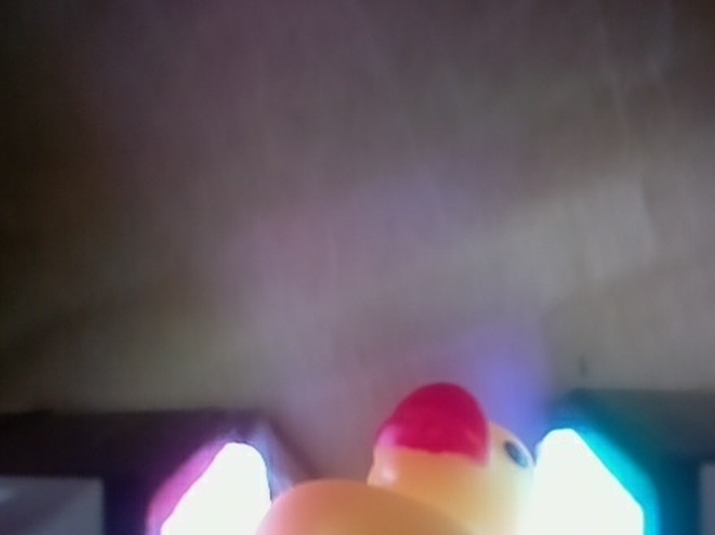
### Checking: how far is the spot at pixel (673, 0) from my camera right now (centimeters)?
7.5 centimeters

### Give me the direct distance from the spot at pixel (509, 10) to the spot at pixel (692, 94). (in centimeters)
3.0 centimeters

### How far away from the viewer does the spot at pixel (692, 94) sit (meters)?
0.075 meters

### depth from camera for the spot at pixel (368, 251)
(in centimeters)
7.9 centimeters

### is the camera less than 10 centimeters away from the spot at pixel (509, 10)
yes

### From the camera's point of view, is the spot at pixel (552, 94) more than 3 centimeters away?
yes

